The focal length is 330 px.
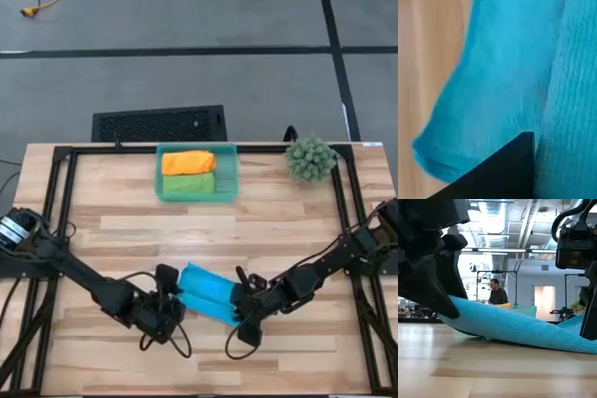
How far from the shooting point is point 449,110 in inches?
7.45

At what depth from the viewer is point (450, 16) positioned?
0.217 metres

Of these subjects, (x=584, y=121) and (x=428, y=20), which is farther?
(x=428, y=20)

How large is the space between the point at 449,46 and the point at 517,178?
147mm

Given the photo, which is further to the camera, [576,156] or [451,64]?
[451,64]

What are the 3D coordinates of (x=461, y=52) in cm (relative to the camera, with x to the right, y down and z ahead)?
(-2.1, -2.9, 20.5)

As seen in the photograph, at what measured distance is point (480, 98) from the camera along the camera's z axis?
0.585 feet

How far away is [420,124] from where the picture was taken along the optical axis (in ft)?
0.720

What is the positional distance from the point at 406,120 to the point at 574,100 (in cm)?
15.4

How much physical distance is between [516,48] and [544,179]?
0.288 feet

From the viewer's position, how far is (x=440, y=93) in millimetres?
197

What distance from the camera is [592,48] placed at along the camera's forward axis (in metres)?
0.101

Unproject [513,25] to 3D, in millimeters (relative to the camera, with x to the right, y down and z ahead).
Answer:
(9, -39, 173)

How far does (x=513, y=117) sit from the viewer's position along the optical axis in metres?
0.162

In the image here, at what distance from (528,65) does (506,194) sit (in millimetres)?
99

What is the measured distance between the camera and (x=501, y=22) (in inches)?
7.01

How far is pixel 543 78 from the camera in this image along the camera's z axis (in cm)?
15.6

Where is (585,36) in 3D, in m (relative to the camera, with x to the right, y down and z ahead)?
(0.029, -0.021, 0.103)

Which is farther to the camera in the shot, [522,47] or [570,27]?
[522,47]

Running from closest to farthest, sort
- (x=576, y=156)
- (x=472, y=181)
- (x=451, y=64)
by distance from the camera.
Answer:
(x=472, y=181), (x=576, y=156), (x=451, y=64)

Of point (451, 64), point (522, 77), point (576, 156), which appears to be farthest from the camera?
point (451, 64)

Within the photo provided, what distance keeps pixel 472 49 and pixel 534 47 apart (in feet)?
0.136
